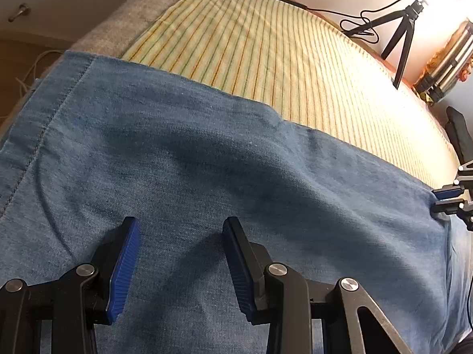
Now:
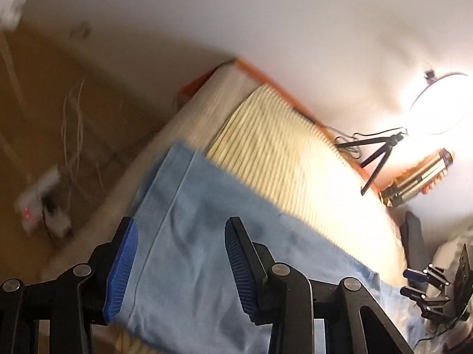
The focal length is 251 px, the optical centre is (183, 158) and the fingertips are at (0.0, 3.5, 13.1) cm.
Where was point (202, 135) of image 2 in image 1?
[119, 37]
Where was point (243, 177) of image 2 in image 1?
[198, 72]
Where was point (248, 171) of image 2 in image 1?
[205, 65]
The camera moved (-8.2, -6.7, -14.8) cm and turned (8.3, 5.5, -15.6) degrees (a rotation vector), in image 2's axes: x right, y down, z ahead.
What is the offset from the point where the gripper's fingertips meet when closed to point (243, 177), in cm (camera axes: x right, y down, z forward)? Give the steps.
Match in image 1: (198, 72)
Lens distortion: small
Corrected for the turn = (198, 72) rotated by (-8.3, -5.5, 15.6) degrees = (191, 115)
Shift in y = 115 − 177 = -62 px
Pixels from centre = 115 − 158 = -43 px
Depth = (focal length × move down − pixels from centre × move ahead) ÷ shift = (251 × (-6.7) − (-43) × (-14.8)) ÷ (-62) = (-1681.7 − 636.4) ÷ (-62) = -2318.1 ÷ (-62) = 37.4 cm
Right of the camera ≈ 9.2 cm
Down from the camera ≈ 2.9 cm
From the fingertips = (right, down, depth) − fingertips = (9.2, 2.9, 37.4) − (0.0, 3.5, 13.1) = (9.2, -0.6, 24.3) cm
If I closed now, would that point be between the fingertips? no
